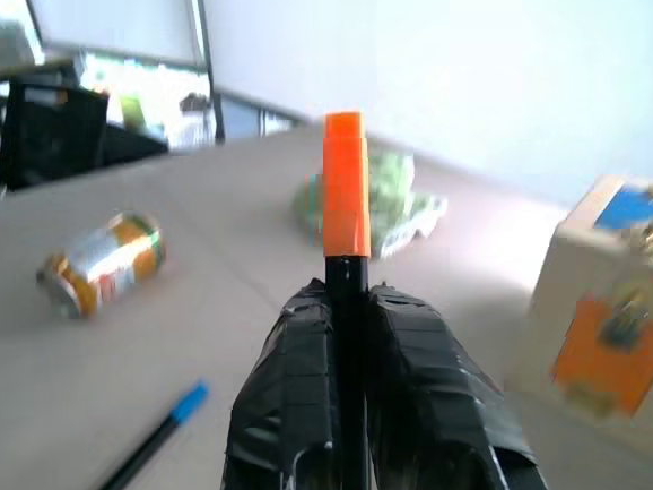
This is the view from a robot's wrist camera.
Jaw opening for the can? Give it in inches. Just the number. 2.6
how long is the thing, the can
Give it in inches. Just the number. 4.7
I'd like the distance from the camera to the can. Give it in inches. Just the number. 15.5
